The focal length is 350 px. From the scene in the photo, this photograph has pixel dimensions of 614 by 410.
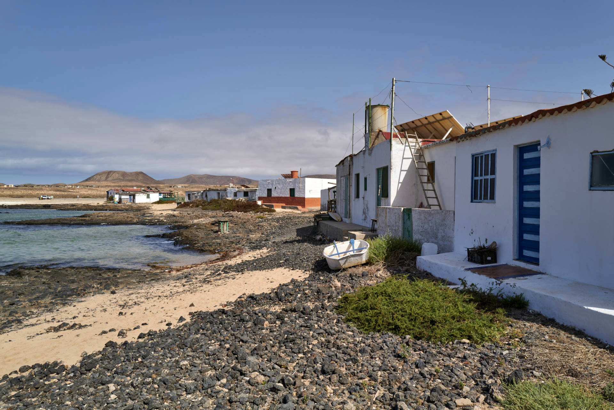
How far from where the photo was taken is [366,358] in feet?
15.1

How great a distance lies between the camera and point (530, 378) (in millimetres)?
3797

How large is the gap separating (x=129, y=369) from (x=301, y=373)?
2519 mm

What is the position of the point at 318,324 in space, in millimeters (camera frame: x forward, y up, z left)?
(5895, -2025, -193)

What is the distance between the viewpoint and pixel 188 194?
70.4 m

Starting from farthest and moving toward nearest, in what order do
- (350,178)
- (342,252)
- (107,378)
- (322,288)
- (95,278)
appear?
(350,178)
(95,278)
(342,252)
(322,288)
(107,378)

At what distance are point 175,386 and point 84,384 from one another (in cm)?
139

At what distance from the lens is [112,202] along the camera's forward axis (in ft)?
252

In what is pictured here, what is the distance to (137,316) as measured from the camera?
8.02 m

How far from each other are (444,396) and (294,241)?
48.2 ft

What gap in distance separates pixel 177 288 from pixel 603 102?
1068 cm

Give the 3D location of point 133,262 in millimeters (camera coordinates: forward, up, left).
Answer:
(16328, -2699, 8165)

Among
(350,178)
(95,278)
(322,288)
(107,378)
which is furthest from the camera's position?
(350,178)

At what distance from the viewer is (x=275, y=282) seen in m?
9.57

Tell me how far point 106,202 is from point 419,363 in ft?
288

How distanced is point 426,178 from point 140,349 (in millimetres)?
10230

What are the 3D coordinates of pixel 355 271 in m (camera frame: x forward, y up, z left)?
(9.16, -1.76, -1.28)

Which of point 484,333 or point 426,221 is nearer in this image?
point 484,333

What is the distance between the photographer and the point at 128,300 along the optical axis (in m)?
9.69

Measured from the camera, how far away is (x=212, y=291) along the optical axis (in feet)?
30.9

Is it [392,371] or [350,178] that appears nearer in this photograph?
[392,371]

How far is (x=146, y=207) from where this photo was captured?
201ft

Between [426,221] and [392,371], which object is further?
[426,221]
